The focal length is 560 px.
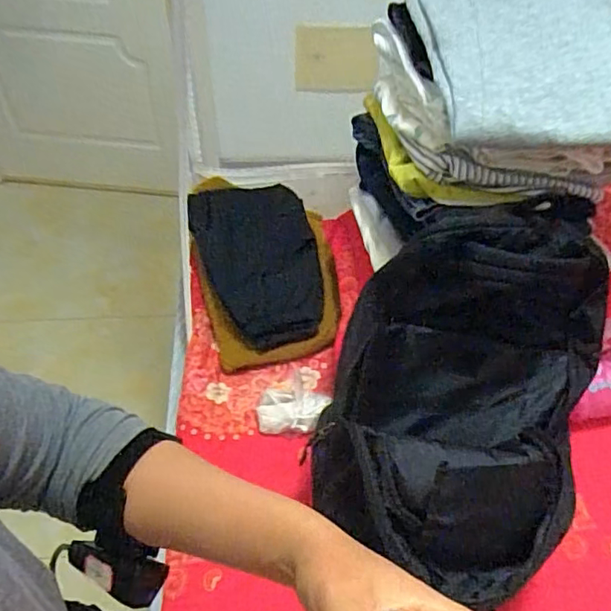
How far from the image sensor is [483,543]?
56.3cm

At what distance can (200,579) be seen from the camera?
747mm

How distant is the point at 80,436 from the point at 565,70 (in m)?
0.613

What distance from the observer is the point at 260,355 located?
987 millimetres

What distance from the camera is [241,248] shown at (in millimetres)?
1096

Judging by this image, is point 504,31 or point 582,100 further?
point 504,31

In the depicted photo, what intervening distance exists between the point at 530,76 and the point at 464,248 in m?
0.190

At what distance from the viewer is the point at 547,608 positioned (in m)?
0.712

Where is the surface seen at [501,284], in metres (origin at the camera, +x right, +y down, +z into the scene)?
(0.244, -0.024, 0.694)

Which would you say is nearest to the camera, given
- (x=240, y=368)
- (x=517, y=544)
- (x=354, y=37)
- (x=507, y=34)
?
(x=517, y=544)

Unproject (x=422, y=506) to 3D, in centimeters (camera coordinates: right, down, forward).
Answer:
(12.6, 21.7, 57.4)

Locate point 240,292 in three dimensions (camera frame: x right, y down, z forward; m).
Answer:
(-0.119, -0.020, 1.044)

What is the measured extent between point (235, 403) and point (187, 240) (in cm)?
32.5

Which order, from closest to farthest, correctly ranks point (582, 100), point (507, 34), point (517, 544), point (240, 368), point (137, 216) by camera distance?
point (517, 544), point (582, 100), point (507, 34), point (240, 368), point (137, 216)

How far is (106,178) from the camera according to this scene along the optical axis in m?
2.182

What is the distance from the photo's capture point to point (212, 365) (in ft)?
3.225

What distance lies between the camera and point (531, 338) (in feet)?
2.401

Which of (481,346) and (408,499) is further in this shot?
(481,346)

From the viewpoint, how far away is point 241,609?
0.717 m

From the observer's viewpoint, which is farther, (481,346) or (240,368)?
(240,368)

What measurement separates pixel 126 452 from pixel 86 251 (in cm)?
186.5

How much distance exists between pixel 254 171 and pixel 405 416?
769mm

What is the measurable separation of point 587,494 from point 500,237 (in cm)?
47.2
